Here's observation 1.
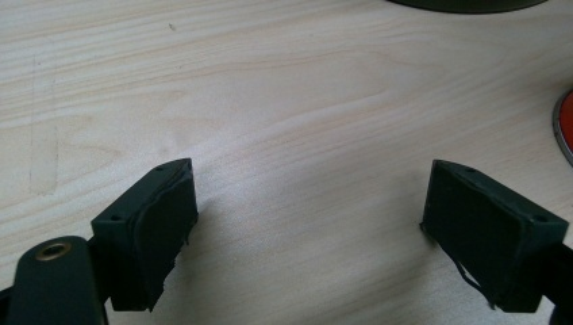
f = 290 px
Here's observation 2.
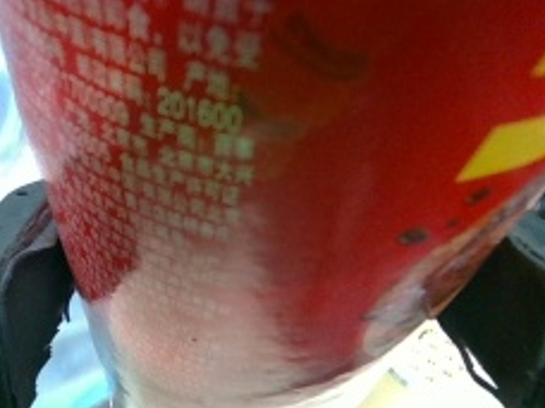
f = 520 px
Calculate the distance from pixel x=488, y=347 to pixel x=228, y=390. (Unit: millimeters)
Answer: About 43 mm
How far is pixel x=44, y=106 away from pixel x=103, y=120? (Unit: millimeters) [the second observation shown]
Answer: About 8 mm
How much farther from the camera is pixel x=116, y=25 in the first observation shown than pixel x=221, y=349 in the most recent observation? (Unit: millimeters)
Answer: 90 mm
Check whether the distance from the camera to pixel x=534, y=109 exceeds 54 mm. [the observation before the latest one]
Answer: Yes
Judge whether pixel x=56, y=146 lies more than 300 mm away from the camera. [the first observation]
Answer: No
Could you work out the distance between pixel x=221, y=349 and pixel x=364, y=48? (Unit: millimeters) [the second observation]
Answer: About 45 mm
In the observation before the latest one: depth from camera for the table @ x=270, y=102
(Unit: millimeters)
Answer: About 134 mm
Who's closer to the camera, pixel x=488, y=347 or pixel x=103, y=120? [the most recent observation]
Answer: Pixel x=103, y=120
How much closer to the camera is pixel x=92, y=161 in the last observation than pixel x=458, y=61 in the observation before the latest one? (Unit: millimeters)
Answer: 99 mm
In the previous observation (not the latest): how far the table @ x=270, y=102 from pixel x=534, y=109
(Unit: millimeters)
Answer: About 121 mm
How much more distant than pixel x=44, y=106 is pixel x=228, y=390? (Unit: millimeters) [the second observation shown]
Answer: About 30 mm
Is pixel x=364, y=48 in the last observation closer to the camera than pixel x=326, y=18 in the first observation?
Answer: Yes
